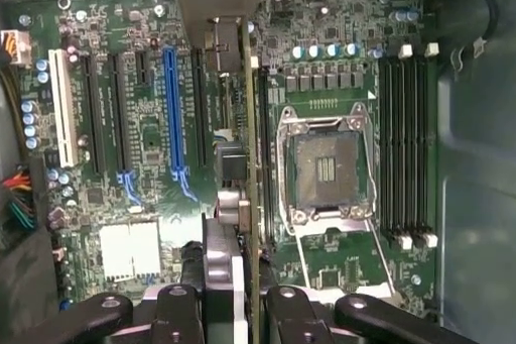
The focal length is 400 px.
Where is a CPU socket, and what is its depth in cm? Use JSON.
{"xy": [327, 163], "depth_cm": 31.1}
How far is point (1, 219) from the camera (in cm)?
24.6
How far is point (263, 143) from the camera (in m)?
0.31
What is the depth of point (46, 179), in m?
0.30
